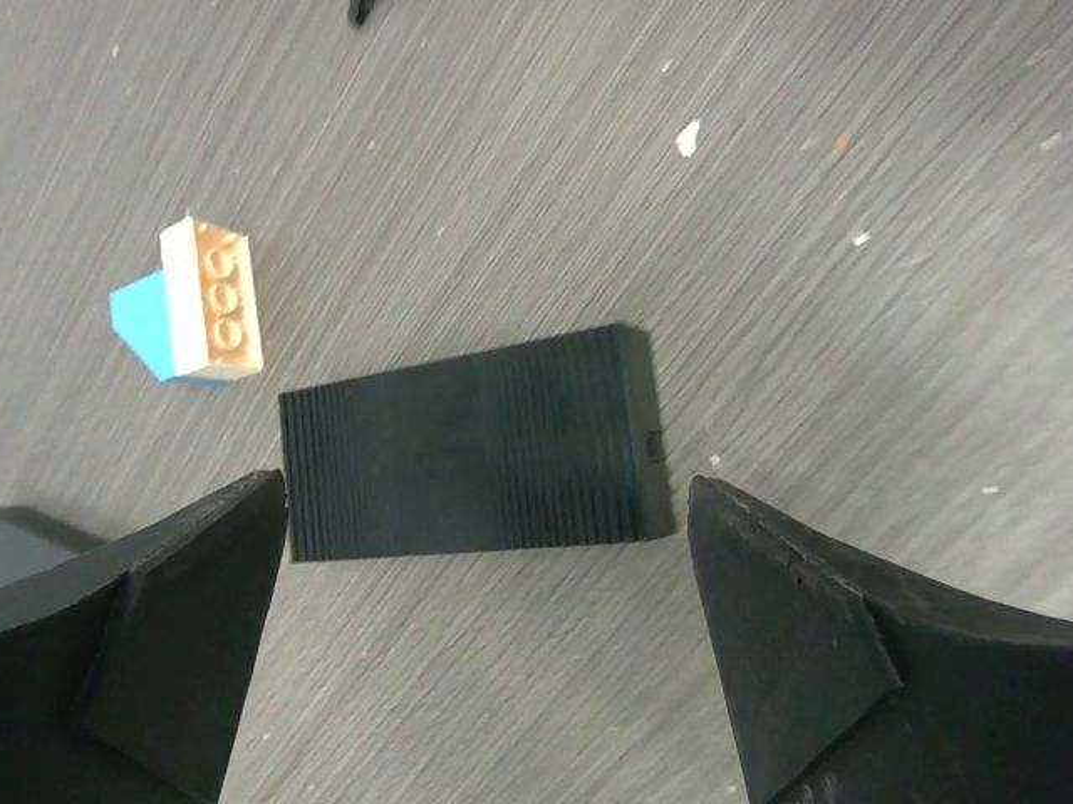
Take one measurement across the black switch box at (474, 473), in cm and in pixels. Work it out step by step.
Physical size ≈ 6.4 cm
Edge pixels: (459, 357), (484, 550)
Size in the image = √((484 − 459)² + (550 − 357)²) = 195 px
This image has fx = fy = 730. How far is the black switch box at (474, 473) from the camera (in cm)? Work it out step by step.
Distance from the camera = focal length × physical size / size in the image = 730 × 6.4 / 195 = 24.0 cm
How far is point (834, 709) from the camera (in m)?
0.084
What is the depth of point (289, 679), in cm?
30.4
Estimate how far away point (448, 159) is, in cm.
27.8
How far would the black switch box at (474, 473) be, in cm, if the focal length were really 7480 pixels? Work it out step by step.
Distance from the camera = focal length × physical size / size in the image = 7480 × 6.4 / 195 = 245.5 cm
